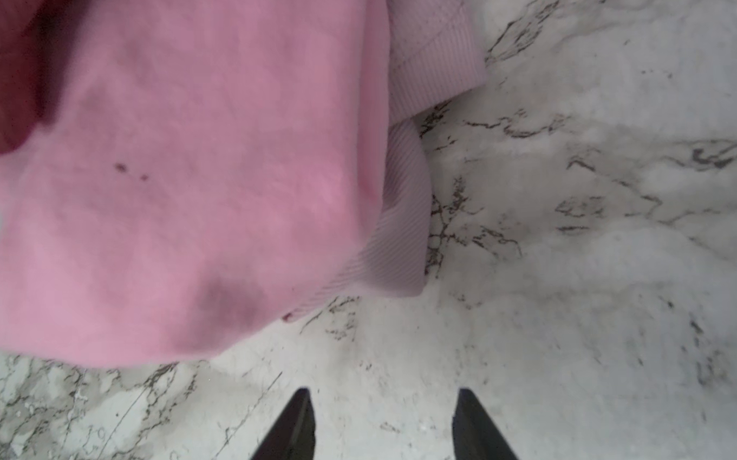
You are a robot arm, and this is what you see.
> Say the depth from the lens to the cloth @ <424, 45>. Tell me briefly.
Estimated at 11.1 cm.
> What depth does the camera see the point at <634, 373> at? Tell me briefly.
About 10.7 cm.
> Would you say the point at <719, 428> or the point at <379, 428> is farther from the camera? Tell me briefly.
The point at <379, 428> is the more distant one.
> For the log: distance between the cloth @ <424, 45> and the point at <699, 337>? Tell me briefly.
Looks like 11.4 cm.
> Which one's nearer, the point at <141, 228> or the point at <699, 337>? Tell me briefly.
The point at <141, 228> is closer to the camera.
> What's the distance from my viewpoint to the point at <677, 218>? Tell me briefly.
10.2 cm or so.
